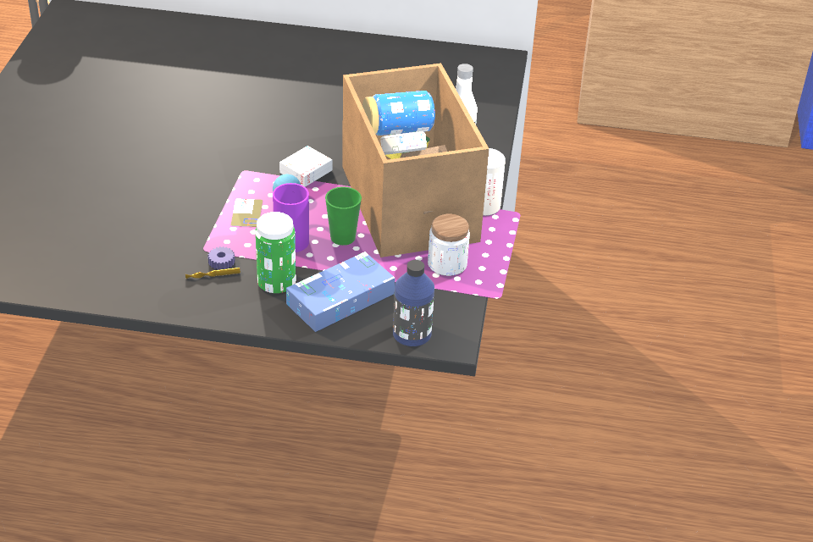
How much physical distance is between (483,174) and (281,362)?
3.039 feet

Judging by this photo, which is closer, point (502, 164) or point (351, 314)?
point (351, 314)

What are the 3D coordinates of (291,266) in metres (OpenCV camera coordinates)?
(-0.208, -0.008, 2.523)

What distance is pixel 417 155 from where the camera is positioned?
2640 millimetres

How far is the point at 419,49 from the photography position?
321.8cm

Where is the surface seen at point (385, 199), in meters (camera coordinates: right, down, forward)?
(-0.038, -0.131, 2.552)

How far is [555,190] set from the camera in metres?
3.849

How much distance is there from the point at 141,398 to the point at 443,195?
1.003 metres

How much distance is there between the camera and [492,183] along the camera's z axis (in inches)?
106.08

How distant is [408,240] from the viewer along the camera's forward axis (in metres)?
2.631

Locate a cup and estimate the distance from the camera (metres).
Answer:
(343,214), 2.603 metres

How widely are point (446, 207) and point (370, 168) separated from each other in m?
0.161

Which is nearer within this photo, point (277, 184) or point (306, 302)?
point (306, 302)

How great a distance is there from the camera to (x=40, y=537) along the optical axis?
9.429 feet

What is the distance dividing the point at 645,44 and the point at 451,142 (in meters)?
1.354

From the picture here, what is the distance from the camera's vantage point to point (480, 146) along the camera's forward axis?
2.561 m

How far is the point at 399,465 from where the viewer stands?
10.042 ft

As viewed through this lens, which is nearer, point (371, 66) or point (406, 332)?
point (406, 332)
